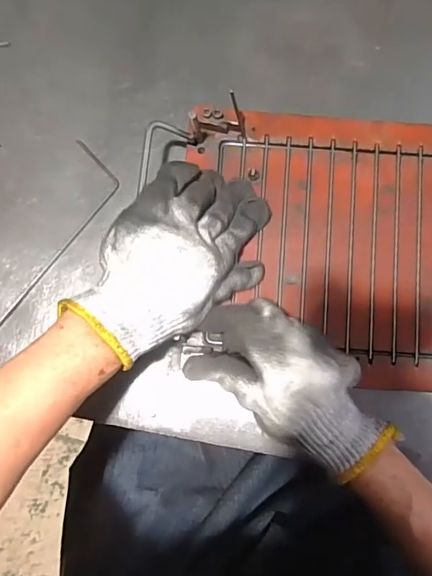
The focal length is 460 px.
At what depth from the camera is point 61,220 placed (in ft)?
1.437

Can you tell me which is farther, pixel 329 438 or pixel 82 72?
pixel 82 72

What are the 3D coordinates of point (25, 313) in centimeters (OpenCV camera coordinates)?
(-16.4, 2.4, 42.4)

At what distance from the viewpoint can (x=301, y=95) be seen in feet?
1.447

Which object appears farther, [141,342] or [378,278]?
[378,278]

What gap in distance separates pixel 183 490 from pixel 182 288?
27.5 cm

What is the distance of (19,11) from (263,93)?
0.246 m

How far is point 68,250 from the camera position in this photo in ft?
1.418

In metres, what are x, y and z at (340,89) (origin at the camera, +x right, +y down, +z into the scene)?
(0.119, -0.185, 0.440)

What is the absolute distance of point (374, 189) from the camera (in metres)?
0.410

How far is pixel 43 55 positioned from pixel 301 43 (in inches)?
9.63

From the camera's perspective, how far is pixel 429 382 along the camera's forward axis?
0.370 meters

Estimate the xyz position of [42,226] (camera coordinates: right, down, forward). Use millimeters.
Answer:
(-153, -53, 438)

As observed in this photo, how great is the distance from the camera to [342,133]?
1.393ft

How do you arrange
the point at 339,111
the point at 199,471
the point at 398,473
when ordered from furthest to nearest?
the point at 199,471, the point at 339,111, the point at 398,473

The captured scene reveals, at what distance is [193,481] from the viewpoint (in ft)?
1.677

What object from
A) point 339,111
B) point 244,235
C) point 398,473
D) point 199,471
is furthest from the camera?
point 199,471

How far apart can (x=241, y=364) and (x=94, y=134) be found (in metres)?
0.264

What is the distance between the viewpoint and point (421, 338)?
37.9 centimetres

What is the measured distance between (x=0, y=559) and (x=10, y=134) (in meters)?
0.987

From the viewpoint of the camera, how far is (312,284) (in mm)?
397

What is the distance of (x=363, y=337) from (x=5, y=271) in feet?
1.053

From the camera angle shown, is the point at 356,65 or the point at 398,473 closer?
the point at 398,473
